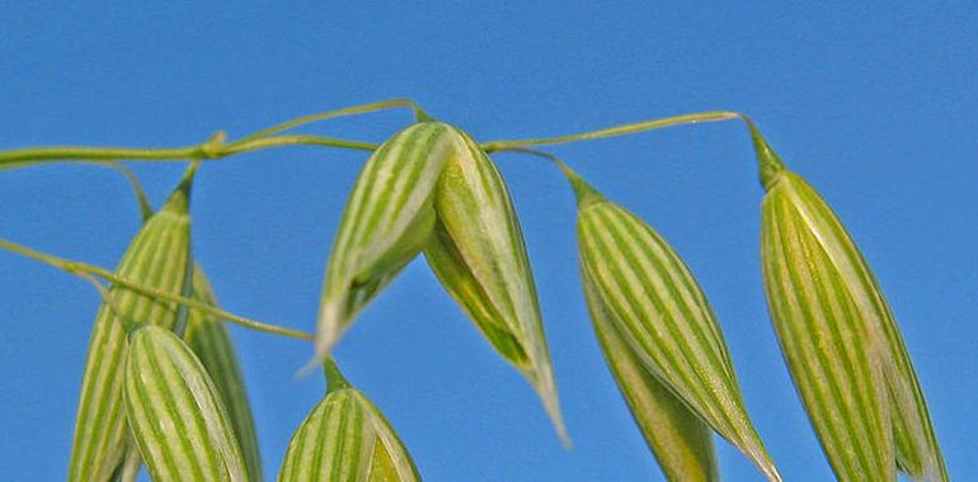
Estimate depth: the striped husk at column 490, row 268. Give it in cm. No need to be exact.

14 centimeters

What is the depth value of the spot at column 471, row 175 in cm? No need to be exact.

14 centimeters

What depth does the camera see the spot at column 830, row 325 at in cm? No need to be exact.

15 centimeters

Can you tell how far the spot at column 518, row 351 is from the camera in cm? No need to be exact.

14 centimeters

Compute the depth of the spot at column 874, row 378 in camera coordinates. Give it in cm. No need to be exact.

15 centimeters

